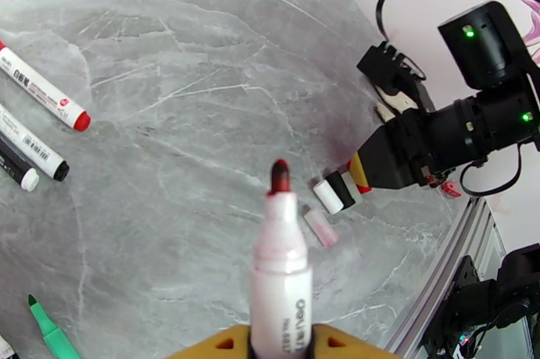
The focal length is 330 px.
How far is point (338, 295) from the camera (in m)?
0.286
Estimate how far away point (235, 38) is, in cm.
33.1
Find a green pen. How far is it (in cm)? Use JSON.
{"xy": [62, 342], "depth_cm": 13.8}
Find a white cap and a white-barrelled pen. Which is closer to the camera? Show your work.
White cap: at (328, 196), depth ≈ 30.6 cm
White-barrelled pen: at (280, 274), depth ≈ 7.5 cm
Comparison: 7.5 < 30.6
Answer: white-barrelled pen
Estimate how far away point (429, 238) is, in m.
0.411
